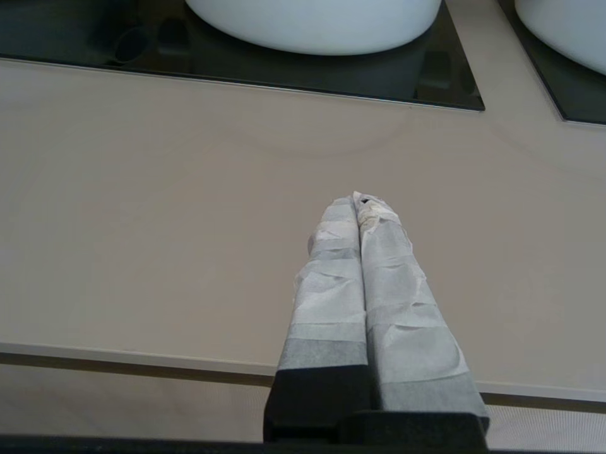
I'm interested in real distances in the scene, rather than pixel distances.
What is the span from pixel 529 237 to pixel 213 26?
38.3cm

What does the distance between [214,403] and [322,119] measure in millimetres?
249

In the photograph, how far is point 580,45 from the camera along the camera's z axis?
428 millimetres

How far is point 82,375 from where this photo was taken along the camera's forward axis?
23.3cm

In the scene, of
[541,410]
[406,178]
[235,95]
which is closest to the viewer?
[541,410]

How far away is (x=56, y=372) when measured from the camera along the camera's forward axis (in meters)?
0.232

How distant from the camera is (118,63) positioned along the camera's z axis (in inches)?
15.85

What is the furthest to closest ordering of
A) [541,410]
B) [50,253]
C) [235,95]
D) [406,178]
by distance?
1. [235,95]
2. [406,178]
3. [50,253]
4. [541,410]

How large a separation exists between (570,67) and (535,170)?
0.199m

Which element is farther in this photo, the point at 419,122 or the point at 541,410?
the point at 419,122

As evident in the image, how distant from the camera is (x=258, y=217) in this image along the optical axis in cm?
29.6

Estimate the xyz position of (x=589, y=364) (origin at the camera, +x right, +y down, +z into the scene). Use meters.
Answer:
(0.176, 0.084, 0.237)

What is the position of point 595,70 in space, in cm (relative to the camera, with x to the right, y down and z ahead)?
(33.3, -17.8, 43.9)

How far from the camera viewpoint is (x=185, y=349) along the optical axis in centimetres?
23.4

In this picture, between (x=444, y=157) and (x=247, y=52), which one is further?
(x=247, y=52)

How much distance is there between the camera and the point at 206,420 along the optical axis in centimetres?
24.9

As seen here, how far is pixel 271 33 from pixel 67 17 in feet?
0.760

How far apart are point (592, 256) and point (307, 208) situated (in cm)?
21.5

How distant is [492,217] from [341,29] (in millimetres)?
234

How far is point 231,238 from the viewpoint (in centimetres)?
28.3

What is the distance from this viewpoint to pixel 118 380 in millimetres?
234

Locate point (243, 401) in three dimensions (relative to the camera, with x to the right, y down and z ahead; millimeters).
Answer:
(-34, 103, 239)

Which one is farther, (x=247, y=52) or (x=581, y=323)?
(x=247, y=52)
